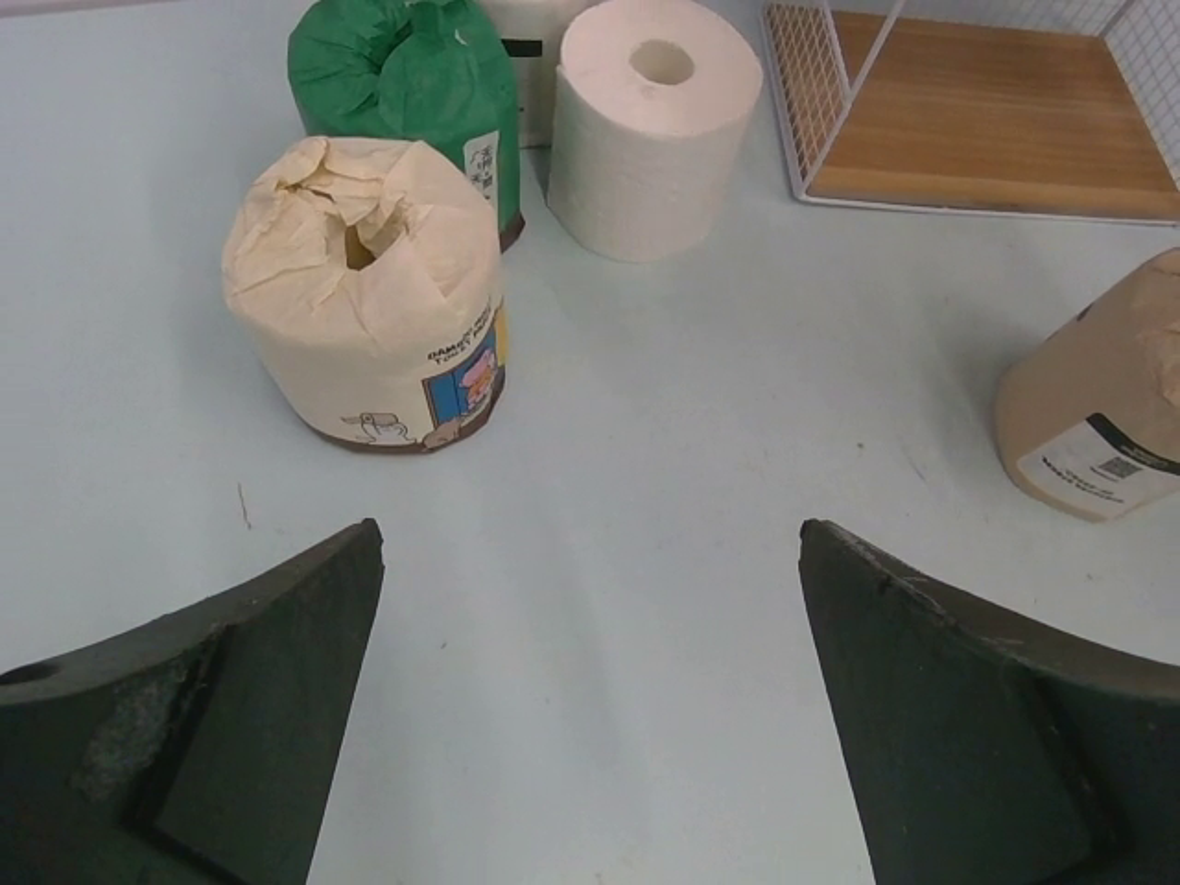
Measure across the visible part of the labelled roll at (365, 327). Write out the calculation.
True span ≈ 14.2 cm
Edges: (365, 139), (365, 447)
Span in pixels = 447 - 139 = 308 px
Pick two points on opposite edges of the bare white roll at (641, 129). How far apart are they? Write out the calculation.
True span ≈ 10.1 cm
Edges: (555, 123), (741, 137)
Span in pixels = √((741 - 555)² + (137 - 123)²) = 187 px
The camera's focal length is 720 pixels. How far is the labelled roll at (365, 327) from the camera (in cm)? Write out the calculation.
Depth = focal length × true span / span in pixels = 720 × 14.2 / 308 = 33.2 cm
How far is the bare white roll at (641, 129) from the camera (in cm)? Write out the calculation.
Depth = focal length × true span / span in pixels = 720 × 10.1 / 187 = 38.9 cm
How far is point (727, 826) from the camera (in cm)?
32.7
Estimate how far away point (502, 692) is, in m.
0.34
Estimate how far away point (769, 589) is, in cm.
37.5
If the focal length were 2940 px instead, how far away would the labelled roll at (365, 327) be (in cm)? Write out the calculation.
Depth = focal length × true span / span in pixels = 2940 × 14.2 / 308 = 135.5 cm
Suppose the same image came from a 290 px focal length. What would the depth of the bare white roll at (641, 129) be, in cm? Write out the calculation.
Depth = focal length × true span / span in pixels = 290 × 10.1 / 187 = 15.7 cm
